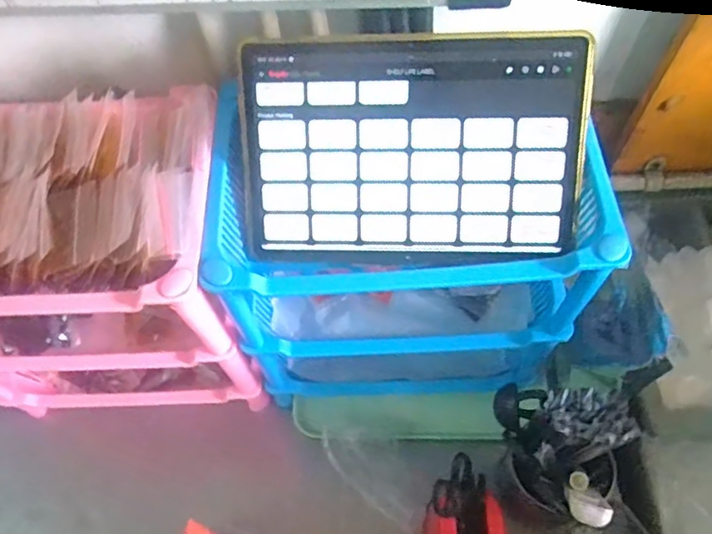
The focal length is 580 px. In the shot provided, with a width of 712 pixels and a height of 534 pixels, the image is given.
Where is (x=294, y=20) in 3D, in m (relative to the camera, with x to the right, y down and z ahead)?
(-0.055, -0.220, 0.515)

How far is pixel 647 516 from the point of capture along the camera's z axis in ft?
1.953

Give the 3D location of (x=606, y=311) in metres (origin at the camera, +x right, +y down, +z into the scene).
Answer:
(0.256, 0.045, 0.589)

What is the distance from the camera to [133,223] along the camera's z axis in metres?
0.424

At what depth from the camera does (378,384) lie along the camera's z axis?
0.710m

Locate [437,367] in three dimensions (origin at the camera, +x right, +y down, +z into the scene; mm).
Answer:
(99, 122, 702)

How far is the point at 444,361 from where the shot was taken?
699 millimetres

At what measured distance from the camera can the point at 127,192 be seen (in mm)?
437

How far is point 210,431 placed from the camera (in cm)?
73.9

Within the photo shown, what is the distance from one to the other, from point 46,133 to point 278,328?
26.9 cm

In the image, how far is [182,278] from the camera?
416mm

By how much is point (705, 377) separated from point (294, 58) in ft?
1.708

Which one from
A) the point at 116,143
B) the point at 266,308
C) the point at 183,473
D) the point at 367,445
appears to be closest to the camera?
the point at 116,143

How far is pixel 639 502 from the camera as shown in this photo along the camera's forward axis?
0.606 meters

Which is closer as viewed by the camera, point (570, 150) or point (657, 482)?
point (570, 150)

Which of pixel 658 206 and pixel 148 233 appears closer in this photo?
pixel 148 233

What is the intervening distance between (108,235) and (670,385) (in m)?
0.578

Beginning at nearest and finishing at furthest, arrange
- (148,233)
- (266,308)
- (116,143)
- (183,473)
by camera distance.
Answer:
(148,233)
(116,143)
(266,308)
(183,473)

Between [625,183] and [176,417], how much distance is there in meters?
0.623

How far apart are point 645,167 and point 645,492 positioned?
0.360 metres

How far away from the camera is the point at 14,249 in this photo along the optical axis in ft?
1.379

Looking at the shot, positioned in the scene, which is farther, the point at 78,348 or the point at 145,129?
the point at 78,348

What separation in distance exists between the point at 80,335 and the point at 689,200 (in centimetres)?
71.3
